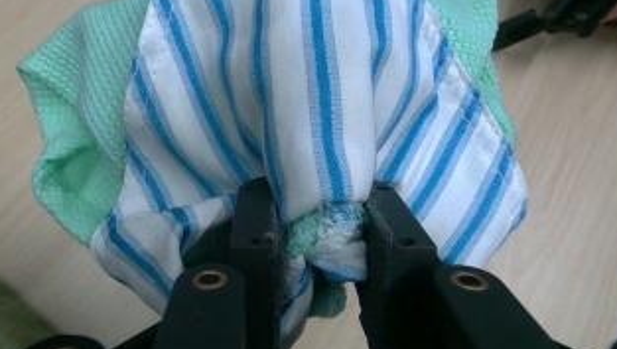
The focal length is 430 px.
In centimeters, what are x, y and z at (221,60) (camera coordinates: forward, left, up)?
(10.0, 2.1, 2.7)

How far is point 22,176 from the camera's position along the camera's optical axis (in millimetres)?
273

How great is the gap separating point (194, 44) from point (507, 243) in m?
0.264

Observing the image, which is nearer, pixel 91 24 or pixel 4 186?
pixel 91 24

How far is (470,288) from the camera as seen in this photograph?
7.1cm

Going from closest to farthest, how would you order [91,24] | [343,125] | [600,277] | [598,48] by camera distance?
[343,125], [91,24], [600,277], [598,48]

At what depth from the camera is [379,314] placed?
81mm

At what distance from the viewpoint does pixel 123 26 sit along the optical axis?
126 mm

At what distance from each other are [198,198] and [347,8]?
59mm

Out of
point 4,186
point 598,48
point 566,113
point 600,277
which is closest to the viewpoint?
point 4,186

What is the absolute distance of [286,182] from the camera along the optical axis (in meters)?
0.090

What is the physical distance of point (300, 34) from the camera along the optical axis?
0.088 m

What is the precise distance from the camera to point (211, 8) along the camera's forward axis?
0.100m

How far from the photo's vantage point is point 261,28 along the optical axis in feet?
0.295

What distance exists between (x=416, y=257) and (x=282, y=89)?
4.1 cm

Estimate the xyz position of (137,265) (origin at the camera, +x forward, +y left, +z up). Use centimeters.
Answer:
(10.1, 4.2, -2.2)

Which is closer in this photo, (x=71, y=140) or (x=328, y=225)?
(x=328, y=225)

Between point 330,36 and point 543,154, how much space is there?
0.297 metres

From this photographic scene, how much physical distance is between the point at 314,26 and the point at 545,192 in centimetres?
28.8

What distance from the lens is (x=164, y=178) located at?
0.363 ft

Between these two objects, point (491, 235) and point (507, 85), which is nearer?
point (491, 235)

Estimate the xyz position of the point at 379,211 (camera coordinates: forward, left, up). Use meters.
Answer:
(0.088, -0.014, -0.008)

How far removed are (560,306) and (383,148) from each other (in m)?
0.245
